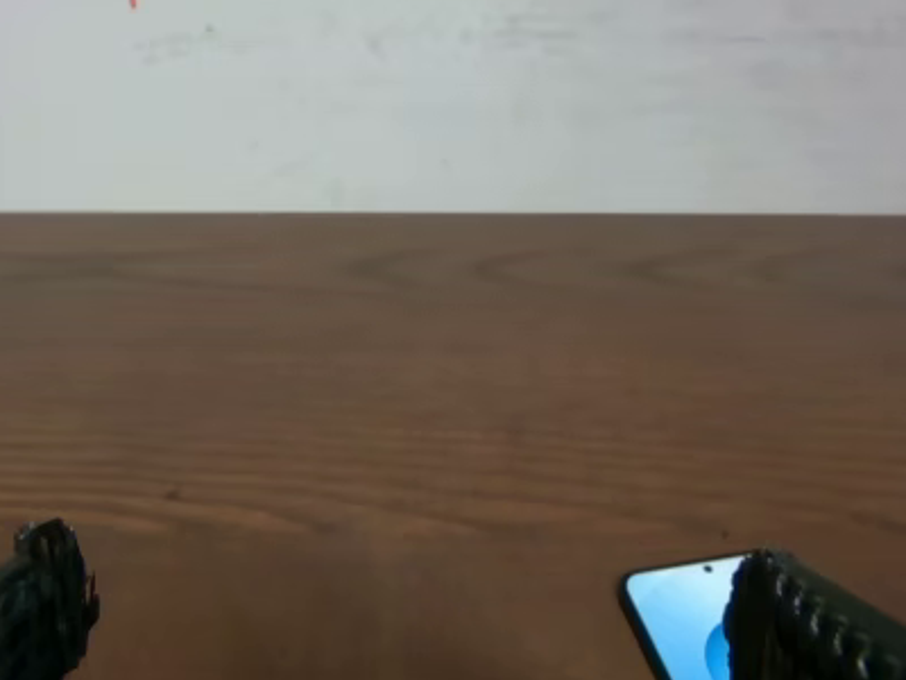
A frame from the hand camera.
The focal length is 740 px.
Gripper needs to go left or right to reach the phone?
right
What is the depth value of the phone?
approx. 11 inches
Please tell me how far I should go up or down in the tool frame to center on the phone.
down by 6 inches
